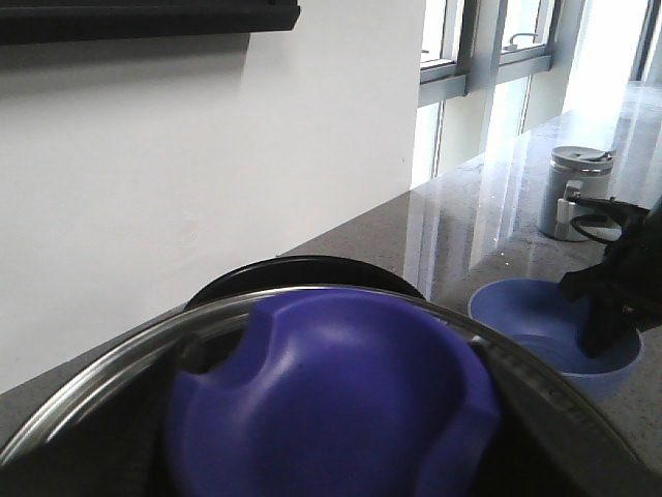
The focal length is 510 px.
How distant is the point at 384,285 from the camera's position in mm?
406

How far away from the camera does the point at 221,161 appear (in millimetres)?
576

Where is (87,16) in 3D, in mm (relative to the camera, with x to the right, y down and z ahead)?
(-177, -154, 374)

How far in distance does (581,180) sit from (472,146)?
39.38 inches

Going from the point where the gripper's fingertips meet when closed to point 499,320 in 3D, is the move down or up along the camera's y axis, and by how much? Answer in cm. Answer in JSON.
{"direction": "down", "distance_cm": 6.1}

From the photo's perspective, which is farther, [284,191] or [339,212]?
[339,212]

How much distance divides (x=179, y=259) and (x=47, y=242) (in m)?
0.14

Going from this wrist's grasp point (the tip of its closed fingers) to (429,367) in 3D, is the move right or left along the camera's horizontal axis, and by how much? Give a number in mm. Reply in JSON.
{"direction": "right", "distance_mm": 19}

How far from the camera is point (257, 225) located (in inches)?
25.47

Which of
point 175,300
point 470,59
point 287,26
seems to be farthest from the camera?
point 470,59

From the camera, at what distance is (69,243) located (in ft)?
1.55

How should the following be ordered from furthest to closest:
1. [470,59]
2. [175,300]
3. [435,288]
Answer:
[470,59], [435,288], [175,300]

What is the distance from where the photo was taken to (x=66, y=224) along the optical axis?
0.46m

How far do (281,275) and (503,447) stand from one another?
33.3 centimetres

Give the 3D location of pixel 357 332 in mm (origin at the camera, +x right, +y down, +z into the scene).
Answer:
(5, 21, 104)

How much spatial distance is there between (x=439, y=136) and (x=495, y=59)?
29.0 centimetres

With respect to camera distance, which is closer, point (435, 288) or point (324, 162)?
point (435, 288)

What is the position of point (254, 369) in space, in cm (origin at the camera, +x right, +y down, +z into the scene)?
(-1.4, 2.6, 9.5)

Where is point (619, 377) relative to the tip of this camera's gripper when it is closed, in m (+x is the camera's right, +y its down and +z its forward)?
(0.230, 0.086, 0.295)

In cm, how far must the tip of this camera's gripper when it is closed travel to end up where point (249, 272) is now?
29.4

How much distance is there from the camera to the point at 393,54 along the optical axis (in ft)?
2.52

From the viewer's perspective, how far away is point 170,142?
1.705ft

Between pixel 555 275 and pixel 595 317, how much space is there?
0.20m

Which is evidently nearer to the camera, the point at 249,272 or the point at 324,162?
the point at 249,272

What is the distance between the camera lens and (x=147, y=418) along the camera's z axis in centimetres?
9.1

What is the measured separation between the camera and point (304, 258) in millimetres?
421
